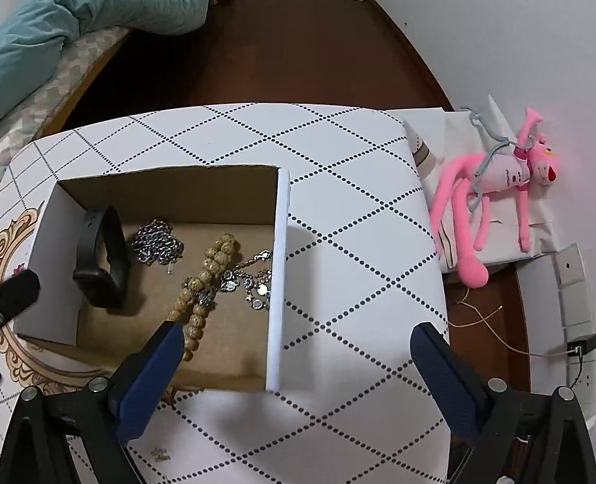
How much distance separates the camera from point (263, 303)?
19.4cm

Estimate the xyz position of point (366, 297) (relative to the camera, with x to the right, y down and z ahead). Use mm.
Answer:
(50, 41, 201)

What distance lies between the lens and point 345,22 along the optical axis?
123.8cm

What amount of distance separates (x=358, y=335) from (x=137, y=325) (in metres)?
0.165

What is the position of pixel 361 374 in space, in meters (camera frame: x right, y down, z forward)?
(0.045, 0.093, 0.179)

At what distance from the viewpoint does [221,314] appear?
0.190 metres

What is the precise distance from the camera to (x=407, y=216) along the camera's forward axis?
22.8cm

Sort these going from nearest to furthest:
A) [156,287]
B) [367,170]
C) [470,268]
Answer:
[156,287] < [367,170] < [470,268]

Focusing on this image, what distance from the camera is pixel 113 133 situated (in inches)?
10.28

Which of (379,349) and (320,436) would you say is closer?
(320,436)

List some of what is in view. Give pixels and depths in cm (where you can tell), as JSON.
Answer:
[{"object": "tan bead bracelet", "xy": [211, 272]}, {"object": "open cardboard box", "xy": [280, 277], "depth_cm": 13.1}, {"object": "teal duvet", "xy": [92, 2]}, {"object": "patterned table", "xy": [344, 153], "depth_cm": 25.3}, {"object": "silver chain", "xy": [157, 242]}, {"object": "power strip", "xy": [578, 300]}]

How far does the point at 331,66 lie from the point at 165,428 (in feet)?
4.096

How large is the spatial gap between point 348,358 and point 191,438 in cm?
12.8

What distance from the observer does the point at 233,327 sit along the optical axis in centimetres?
18.8

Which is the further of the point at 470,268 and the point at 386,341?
the point at 470,268

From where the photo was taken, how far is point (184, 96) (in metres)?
0.912

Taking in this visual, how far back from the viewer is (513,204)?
52.8 centimetres

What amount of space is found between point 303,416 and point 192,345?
9.1cm
